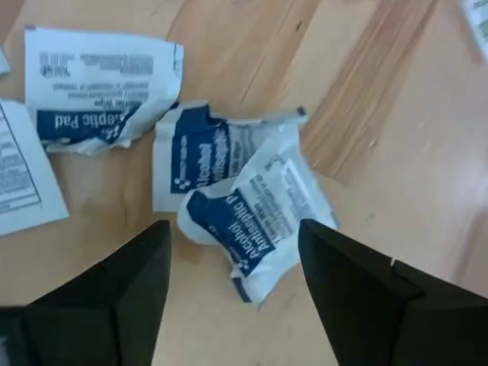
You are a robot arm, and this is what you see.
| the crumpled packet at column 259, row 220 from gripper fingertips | 0.9 centimeters. |
